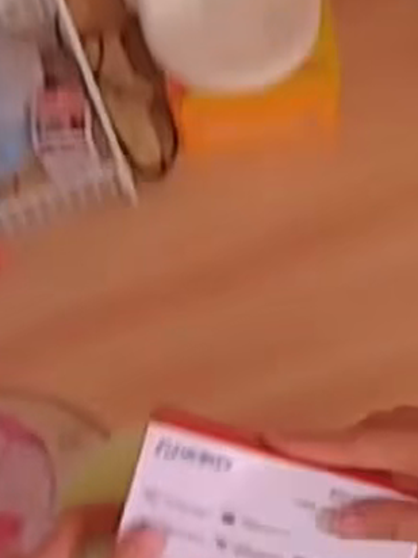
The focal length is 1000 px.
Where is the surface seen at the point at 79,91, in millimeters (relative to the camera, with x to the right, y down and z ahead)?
(-97, -140, 788)

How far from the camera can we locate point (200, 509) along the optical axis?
18.84 inches

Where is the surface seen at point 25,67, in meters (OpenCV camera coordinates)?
(-0.138, -0.158, 0.789)

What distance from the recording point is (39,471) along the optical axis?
2.543 feet

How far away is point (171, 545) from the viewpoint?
0.482 metres

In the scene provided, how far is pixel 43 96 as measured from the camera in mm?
795

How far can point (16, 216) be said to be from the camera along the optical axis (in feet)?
2.755

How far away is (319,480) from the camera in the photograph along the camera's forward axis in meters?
0.474

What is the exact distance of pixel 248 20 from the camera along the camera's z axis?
0.807 metres

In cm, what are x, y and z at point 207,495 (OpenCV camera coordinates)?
(-0.1, 10.4, 47.8)

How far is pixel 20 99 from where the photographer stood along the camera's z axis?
2.616 feet

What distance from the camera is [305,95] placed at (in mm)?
826
